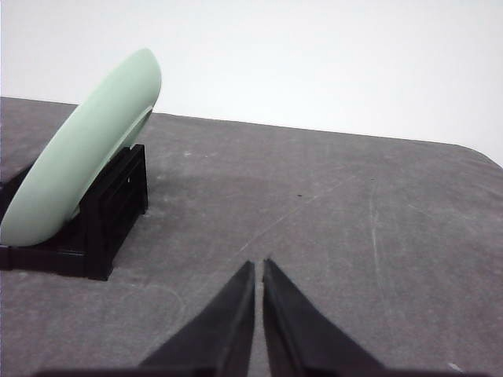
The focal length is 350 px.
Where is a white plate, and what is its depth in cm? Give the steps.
Location: (105, 125)
Opposite edges: (8, 244), (156, 60)
Apparent span = √((156 - 8)² + (244 - 60)²) = 236 px
Physical span ≈ 17.0 cm
Distance from the camera = focal length × physical span / apparent span = 350 × 17.0 / 236 = 25.2 cm
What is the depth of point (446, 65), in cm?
65.8
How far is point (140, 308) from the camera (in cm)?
27.8
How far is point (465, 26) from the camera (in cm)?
62.7
